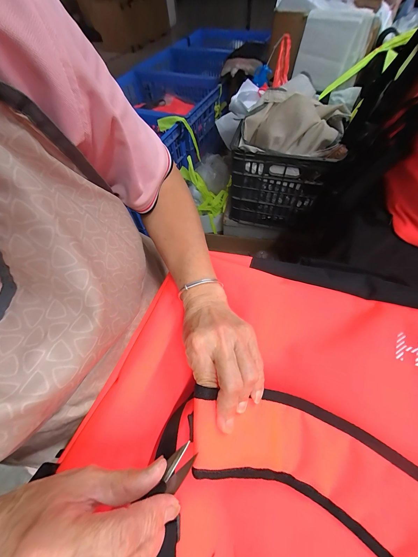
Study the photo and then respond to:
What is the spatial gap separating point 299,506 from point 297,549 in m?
0.030

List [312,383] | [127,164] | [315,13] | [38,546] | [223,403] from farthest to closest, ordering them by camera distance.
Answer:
1. [315,13]
2. [312,383]
3. [127,164]
4. [223,403]
5. [38,546]

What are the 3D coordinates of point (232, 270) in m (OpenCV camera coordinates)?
(0.035, -0.012, 0.312)

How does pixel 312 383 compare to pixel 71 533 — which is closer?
pixel 71 533

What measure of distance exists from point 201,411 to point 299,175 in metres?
0.648

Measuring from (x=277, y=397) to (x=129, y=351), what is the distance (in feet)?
0.603

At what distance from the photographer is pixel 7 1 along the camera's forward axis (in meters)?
0.109

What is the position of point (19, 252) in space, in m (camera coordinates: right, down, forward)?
(-0.116, -0.016, 0.129)

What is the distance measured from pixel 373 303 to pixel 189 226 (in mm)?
258

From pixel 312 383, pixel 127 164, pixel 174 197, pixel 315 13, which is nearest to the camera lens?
pixel 127 164

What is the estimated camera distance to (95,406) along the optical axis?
234 mm

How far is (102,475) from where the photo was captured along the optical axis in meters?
0.162

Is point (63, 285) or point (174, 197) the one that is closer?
point (63, 285)

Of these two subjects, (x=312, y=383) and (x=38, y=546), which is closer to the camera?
(x=38, y=546)

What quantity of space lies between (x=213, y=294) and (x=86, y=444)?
19.9 cm

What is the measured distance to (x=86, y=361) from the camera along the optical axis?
0.144 metres

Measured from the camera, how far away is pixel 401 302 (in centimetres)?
25.8

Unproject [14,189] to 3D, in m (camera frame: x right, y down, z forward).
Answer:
(-0.113, -0.052, 0.122)

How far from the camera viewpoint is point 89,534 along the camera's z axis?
0.391 ft

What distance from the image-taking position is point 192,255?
27.2cm

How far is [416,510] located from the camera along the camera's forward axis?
0.172 meters

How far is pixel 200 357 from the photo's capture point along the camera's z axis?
19.3 cm

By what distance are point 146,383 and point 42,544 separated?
0.457ft
